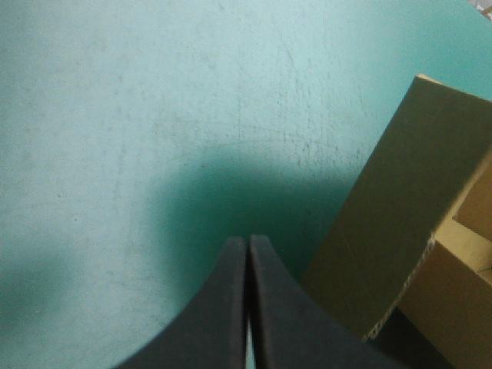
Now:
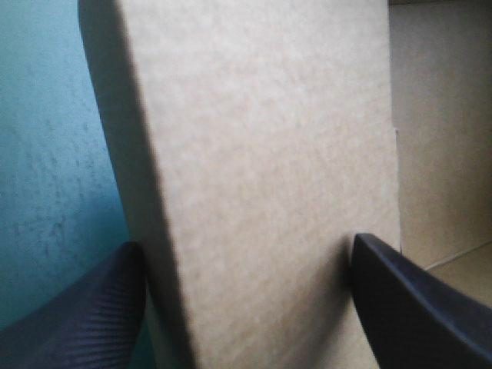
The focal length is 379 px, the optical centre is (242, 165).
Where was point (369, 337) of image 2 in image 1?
on the gripper
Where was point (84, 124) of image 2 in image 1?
[318, 74]
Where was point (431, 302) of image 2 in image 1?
on the gripper
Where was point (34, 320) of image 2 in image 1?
on the gripper
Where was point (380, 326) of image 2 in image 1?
on the gripper
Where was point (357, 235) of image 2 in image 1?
on the gripper
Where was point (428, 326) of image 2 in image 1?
on the gripper
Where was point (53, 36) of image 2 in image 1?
out of view
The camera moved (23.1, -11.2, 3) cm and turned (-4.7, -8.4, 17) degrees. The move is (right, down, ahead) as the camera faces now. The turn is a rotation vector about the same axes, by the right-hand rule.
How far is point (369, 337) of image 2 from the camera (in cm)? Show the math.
In image 1: it moves with the camera, so can't triangulate
Depth ~ 10.7 cm
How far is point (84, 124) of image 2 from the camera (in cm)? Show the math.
In image 1: (318, 74)
Lens distortion: small
Corrected for the turn = (318, 74) rotated by (4.7, 8.4, -17) degrees = (343, 9)
Parallax in x = 343 - 84 = 259 px
Pixels from centre = 343 - 242 = 101 px
Depth = (focal length * move right - pixels from centre * move ahead) / parallax = (379 * 23.1 - 101 * 3) / 259 = (8754.9 - 303) / 259 = 8451.9 / 259 = 32.6 cm
